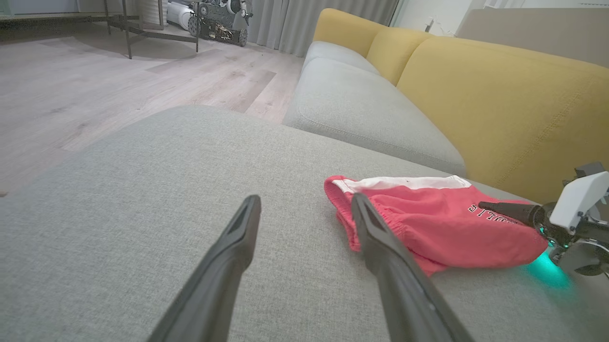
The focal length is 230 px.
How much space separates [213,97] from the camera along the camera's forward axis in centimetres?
139.8

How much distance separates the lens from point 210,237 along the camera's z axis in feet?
0.693

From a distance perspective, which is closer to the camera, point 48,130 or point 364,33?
point 48,130

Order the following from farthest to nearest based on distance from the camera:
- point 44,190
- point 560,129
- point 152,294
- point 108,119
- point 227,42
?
point 227,42, point 108,119, point 560,129, point 44,190, point 152,294

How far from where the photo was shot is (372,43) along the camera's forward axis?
2445mm

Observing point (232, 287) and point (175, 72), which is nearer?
point (232, 287)

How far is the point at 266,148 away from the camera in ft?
1.161

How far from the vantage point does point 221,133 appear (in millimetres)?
365

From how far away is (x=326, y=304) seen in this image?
19.0 centimetres

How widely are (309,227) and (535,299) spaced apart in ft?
0.862

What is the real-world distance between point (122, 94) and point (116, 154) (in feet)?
3.836

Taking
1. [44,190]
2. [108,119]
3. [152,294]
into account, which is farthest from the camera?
[108,119]

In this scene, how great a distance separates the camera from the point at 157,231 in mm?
204

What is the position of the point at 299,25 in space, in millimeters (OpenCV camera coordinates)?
(-77, -2198, 3234)

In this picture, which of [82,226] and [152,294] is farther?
[82,226]

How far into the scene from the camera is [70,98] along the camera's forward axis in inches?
39.04

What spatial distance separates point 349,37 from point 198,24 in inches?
65.97

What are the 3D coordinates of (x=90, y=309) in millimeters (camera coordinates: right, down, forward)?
(-146, 88, 151)

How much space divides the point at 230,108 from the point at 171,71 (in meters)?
0.604

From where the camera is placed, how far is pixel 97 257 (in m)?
0.176

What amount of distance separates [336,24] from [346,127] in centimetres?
245.6

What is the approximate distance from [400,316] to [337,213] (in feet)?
0.681

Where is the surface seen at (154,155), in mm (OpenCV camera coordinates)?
(-187, -32, 287)
